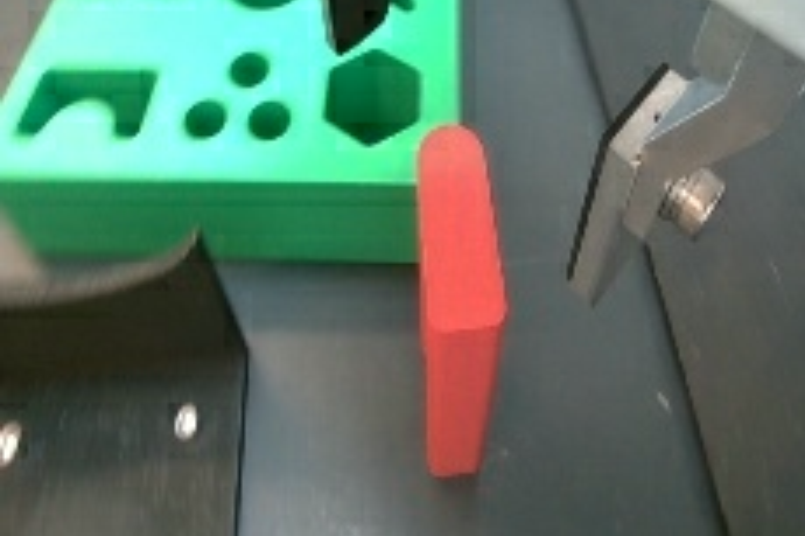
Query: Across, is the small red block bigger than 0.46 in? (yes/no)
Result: Yes
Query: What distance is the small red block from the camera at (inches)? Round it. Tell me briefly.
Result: Measured from the camera, the small red block is 7 in away.
